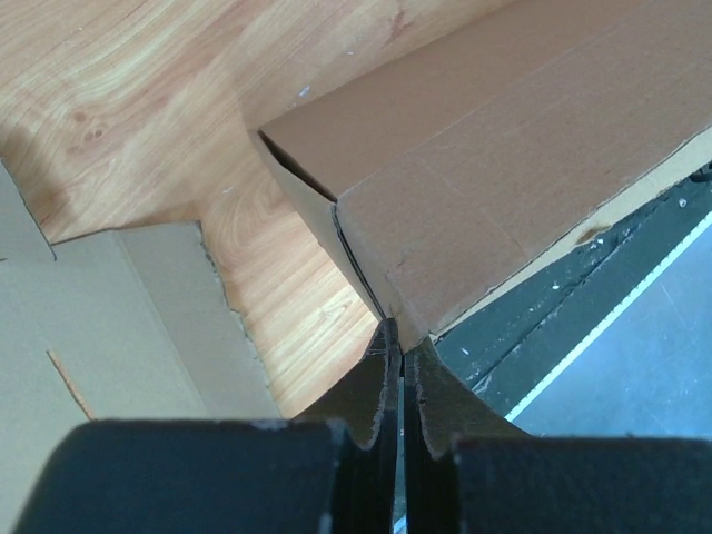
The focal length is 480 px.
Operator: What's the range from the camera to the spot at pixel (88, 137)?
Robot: 28.5 centimetres
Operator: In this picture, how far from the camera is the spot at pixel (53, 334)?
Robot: 31.2 centimetres
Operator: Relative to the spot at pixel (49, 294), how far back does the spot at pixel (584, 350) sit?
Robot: 14.2 centimetres
